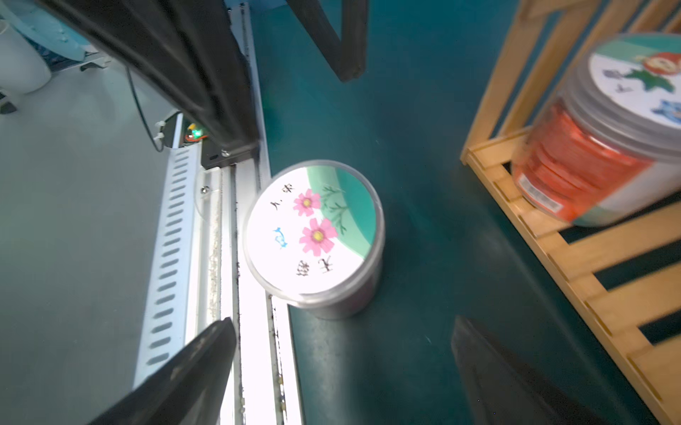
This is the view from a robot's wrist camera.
[request] lateral offset of the jar seen at column 597, row 161 from the gripper fingers (centimeters)? Digits only. Positive means left.
[reply] -14.9
[request] How much distance separates the camera from the jar seen at column 597, row 161 (centimeters)? Digits only.
[reply] 14.0
